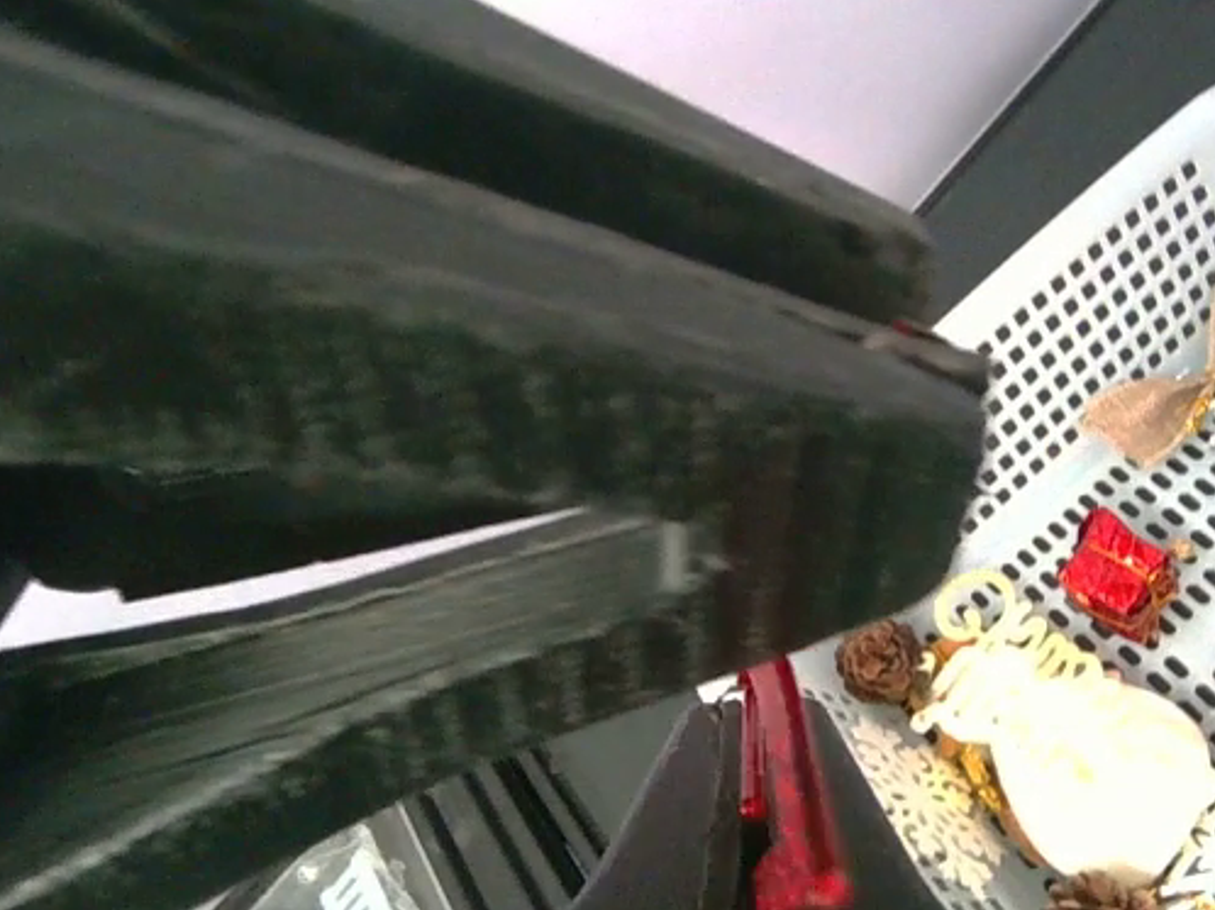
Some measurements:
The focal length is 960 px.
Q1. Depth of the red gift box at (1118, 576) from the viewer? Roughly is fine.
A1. 38 cm

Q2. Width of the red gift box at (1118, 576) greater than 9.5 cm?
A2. No

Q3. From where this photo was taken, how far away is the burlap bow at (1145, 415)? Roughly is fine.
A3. 42 cm

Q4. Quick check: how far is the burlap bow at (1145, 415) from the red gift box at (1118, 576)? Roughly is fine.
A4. 9 cm

